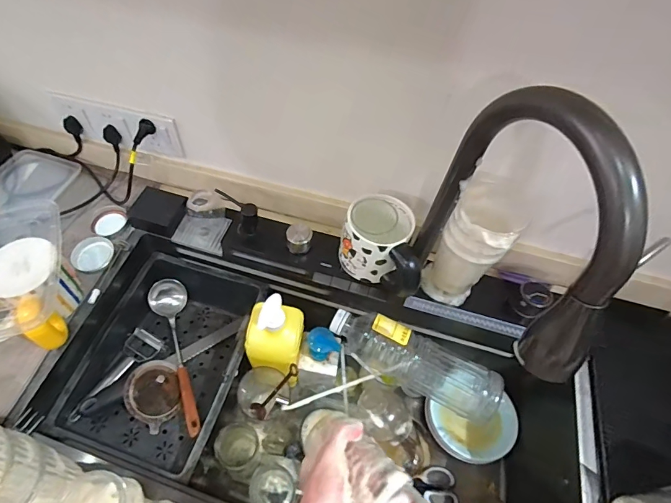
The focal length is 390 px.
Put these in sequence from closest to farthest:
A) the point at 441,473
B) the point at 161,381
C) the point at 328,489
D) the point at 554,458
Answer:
the point at 328,489
the point at 161,381
the point at 554,458
the point at 441,473

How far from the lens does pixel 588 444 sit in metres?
0.57

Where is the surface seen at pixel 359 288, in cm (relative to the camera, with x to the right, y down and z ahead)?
(3.5, 5.8, 61.5)

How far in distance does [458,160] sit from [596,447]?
0.43m

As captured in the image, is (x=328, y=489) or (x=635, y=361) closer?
(x=328, y=489)

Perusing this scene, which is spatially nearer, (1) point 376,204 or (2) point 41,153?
(1) point 376,204

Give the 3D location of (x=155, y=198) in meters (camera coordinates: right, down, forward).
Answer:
(-0.329, -0.097, 0.688)

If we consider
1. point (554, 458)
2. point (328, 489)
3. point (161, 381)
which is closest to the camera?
point (328, 489)

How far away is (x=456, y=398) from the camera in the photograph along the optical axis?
1.996ft

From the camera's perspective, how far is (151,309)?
0.70 meters

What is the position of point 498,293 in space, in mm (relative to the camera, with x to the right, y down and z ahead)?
(256, 67, 662)

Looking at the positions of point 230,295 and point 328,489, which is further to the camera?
point 230,295

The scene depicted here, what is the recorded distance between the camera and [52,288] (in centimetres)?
46.8

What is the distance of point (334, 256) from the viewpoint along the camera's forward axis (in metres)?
0.65

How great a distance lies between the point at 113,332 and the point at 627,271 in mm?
658

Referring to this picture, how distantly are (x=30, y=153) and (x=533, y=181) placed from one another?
875 mm

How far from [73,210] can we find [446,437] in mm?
755

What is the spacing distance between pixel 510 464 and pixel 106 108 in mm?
898

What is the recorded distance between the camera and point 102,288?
0.58 m

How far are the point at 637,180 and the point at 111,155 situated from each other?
74.3cm

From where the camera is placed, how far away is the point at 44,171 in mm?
702

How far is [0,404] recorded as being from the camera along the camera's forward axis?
1.533 feet

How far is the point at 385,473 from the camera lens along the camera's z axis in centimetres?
38.2
